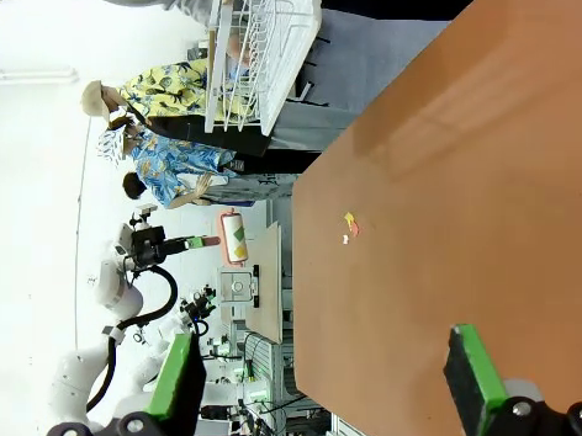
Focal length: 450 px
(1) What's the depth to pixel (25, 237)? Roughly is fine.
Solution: Somewhere near 408 centimeters.
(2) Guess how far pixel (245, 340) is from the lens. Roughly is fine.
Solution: That's 285 centimeters.
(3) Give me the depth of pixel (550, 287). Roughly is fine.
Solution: Estimated at 36 centimeters.
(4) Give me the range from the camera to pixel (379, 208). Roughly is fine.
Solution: Depth: 74 centimeters.
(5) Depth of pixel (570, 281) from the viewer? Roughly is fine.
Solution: That's 34 centimeters.
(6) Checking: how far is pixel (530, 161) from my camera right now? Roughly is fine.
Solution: 39 centimeters or so.
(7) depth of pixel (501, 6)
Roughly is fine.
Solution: 43 centimeters from the camera.
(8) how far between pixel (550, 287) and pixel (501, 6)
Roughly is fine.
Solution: About 32 centimeters, straight-line.
